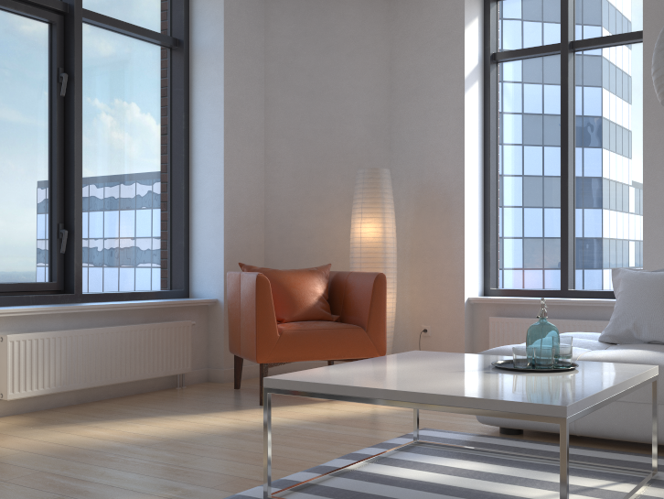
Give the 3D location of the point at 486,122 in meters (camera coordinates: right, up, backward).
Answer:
(1.21, 0.99, -6.31)

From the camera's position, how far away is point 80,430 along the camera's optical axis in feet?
13.7

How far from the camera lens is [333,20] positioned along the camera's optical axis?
6.35 m

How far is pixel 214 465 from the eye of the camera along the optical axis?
3.41 metres

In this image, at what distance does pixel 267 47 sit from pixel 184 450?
11.7ft

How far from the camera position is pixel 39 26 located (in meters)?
5.20

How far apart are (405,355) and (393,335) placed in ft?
9.40

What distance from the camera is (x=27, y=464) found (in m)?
3.47

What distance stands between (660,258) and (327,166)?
255 cm

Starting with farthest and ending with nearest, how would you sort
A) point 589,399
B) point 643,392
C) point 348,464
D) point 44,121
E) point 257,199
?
point 257,199
point 44,121
point 643,392
point 348,464
point 589,399

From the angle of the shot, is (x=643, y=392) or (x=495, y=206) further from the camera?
(x=495, y=206)

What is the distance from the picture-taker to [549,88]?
615 cm

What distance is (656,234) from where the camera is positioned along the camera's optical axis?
5.23m

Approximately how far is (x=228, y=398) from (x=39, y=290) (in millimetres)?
1340

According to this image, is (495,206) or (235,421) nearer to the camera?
(235,421)

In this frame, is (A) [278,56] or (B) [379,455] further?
(A) [278,56]

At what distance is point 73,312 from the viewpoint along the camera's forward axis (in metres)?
4.99

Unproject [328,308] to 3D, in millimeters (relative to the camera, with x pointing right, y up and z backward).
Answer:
(-20, -390, -5396)

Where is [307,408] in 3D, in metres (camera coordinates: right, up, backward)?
(-0.14, -0.93, -4.75)

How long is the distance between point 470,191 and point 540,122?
777 mm

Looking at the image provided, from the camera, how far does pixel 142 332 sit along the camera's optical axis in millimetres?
5283

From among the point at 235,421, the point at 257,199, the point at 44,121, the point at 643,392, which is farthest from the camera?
the point at 257,199

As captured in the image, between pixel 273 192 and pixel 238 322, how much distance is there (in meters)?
1.36
